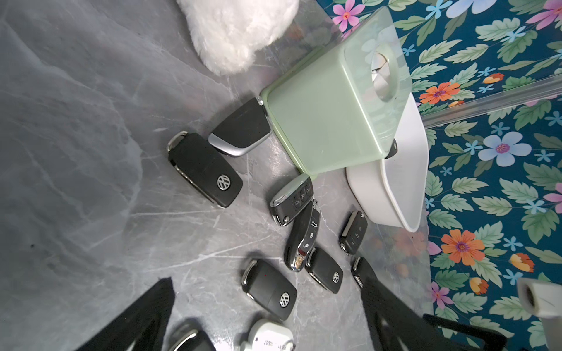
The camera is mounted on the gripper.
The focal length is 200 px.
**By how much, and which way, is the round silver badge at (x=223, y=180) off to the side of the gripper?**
left by 4.2 cm

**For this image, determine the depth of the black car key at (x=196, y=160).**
15.8 cm

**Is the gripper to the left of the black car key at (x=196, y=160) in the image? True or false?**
false

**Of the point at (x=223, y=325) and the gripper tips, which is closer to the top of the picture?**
the gripper tips

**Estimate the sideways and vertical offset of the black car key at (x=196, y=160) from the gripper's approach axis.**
left by 6.1 cm; up by 2.8 cm

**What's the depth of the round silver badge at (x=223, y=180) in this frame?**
16.9 cm

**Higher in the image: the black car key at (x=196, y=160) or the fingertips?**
the black car key at (x=196, y=160)

